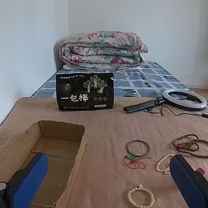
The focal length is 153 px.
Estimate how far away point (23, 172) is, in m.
0.080
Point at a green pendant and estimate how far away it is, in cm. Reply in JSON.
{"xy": [132, 158], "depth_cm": 40.0}
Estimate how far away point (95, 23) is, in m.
1.455
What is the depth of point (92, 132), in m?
0.501
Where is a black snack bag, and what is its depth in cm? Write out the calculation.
Position in the image: (85, 91)
Endpoints: (55, 92), (113, 91)
Size in the image = √((113 - 55)² + (92 - 91)²) = 58 px
Real size ≈ 23.2 cm
Distance = focal length · real size / size in the image = 153 · 23.2 / 58 = 61.2 cm
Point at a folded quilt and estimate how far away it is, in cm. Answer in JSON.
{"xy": [103, 51], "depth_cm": 118.2}
